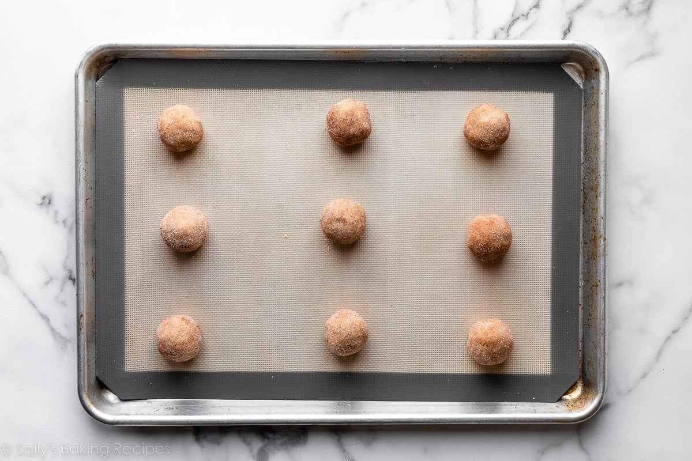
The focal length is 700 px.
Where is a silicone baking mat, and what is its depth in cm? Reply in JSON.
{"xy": [314, 274], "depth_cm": 61.7}
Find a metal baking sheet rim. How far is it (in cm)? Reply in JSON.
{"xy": [357, 410], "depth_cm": 61.4}
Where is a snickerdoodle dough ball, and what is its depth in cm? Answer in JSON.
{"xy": [486, 127], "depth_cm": 59.1}
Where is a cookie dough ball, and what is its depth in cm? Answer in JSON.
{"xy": [184, 229], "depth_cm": 59.0}
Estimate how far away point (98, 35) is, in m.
0.617
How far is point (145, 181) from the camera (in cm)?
61.2
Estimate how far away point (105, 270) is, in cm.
61.2
